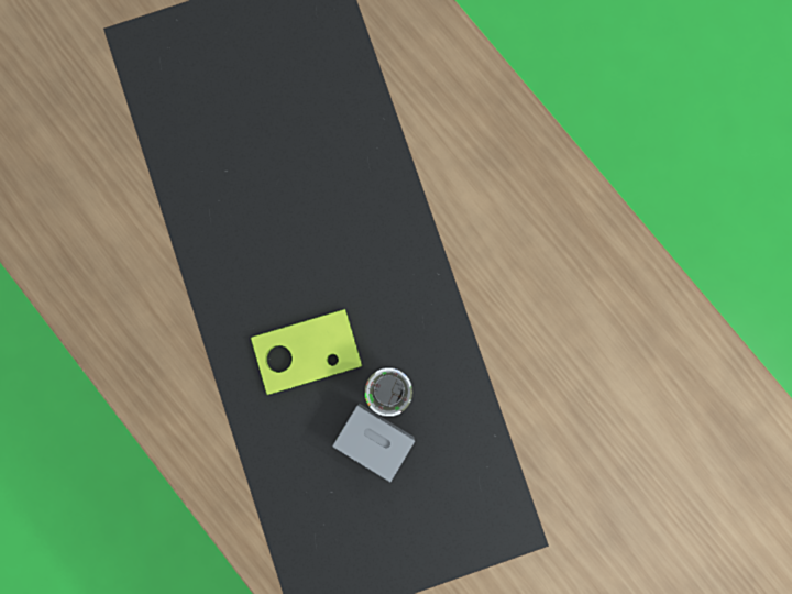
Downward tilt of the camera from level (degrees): 85°
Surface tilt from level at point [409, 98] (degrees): 0°
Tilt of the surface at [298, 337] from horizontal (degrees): 0°
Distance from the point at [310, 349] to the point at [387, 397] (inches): 4 inches
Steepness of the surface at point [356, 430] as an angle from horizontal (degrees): 0°
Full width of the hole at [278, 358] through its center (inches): 1 inch
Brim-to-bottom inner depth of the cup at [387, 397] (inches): 2 inches
